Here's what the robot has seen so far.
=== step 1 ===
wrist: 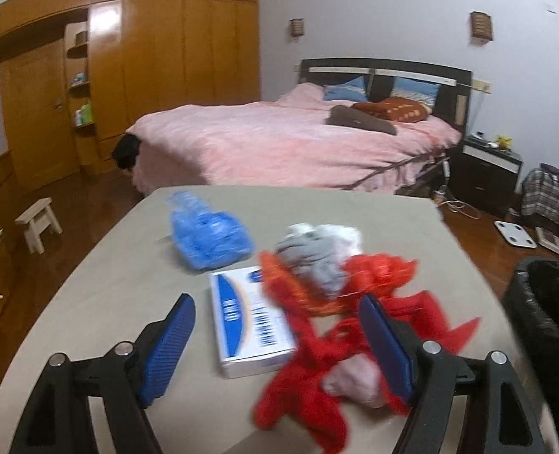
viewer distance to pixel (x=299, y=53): 259 cm
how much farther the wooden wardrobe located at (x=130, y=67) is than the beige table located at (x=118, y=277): 180 cm
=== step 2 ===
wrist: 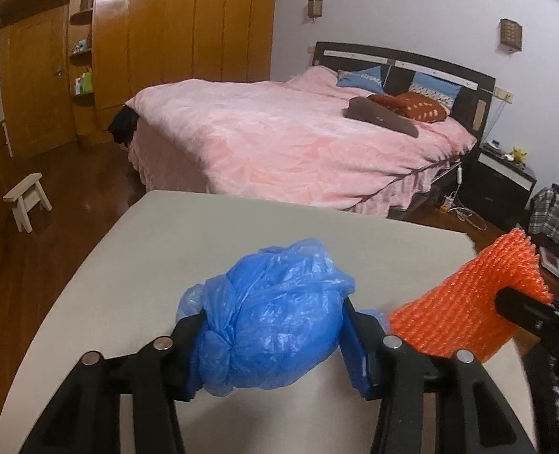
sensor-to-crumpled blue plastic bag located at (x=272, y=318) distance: 9 cm
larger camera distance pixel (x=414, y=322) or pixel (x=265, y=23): pixel (x=265, y=23)
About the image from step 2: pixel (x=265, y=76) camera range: 311 cm
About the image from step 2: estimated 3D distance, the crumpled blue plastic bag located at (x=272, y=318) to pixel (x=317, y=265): 3 cm
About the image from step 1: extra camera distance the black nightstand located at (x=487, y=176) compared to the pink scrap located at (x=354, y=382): 120 cm
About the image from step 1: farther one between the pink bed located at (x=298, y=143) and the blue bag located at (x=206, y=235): the pink bed
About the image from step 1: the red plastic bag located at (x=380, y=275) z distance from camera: 22 cm
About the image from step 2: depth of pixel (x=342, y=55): 215 cm
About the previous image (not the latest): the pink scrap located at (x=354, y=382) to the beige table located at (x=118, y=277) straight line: 29 cm
